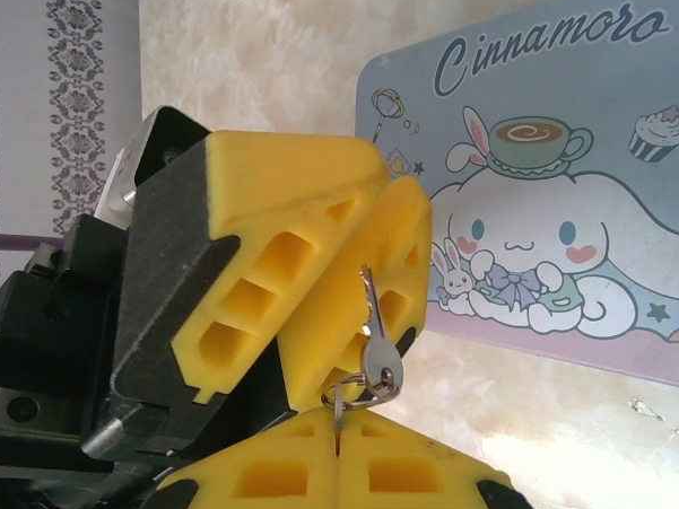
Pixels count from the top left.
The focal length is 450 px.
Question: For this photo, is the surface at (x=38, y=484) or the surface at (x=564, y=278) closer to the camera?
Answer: The surface at (x=38, y=484)

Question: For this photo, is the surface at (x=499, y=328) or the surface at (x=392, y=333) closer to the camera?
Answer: The surface at (x=392, y=333)

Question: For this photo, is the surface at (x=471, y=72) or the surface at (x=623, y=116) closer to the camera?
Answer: The surface at (x=623, y=116)

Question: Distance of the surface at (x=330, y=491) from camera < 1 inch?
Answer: No

